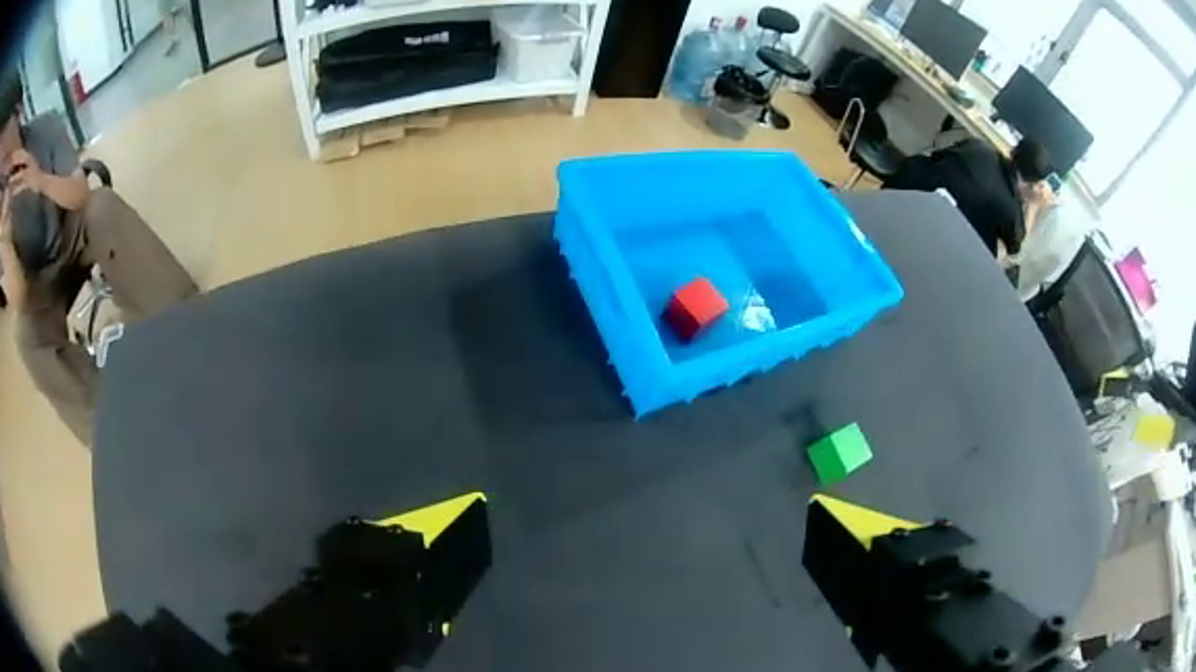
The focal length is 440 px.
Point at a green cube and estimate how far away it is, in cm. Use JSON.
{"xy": [838, 456], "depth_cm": 26.4}
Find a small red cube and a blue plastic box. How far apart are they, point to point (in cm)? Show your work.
Small red cube: at (698, 305), depth ≈ 28.7 cm
Blue plastic box: at (748, 222), depth ≈ 39.3 cm
Gap across the image ≈ 10.7 cm
Depth gap = 39.3 - 28.7 = 10.6 cm
Straight-line distance = √(gap across the image² + depth gap²) = √(10.7² + 10.6²) = 15.1 cm
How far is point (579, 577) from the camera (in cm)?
21.3
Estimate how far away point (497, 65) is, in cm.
140.4
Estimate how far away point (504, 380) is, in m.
0.263
